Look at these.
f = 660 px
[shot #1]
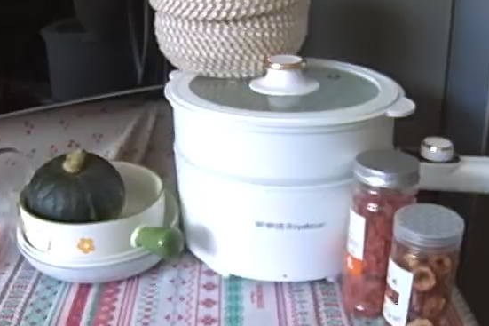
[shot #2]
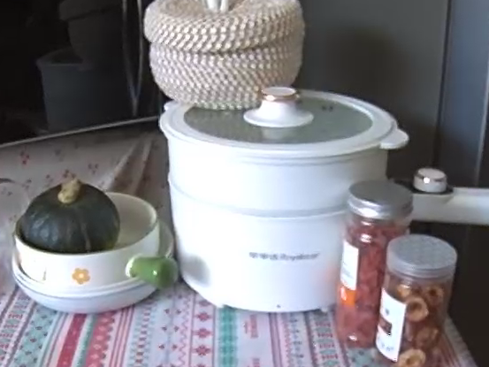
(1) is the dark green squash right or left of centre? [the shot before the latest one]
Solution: Left.
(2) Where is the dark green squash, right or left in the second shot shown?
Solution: Left.
